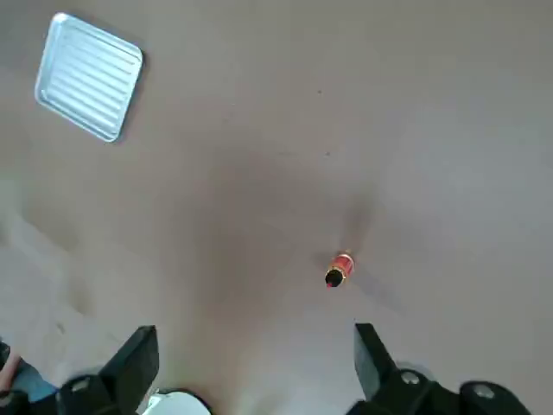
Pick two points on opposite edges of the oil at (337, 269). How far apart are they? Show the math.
Physical span ~ 3.3 cm
Opposite edges: (330, 263), (346, 278)
Apparent span = sqrt((346 - 330)**2 + (278 - 263)**2) = 22 px
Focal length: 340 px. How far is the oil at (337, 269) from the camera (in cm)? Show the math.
Depth = focal length * physical span / apparent span = 340 * 3.3 / 22 = 51.0 cm
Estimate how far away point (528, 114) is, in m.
0.45
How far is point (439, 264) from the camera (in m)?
0.51
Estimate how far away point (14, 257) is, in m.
0.84
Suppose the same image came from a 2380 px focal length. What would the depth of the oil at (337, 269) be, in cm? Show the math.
Depth = focal length * physical span / apparent span = 2380 * 3.3 / 22 = 357.0 cm
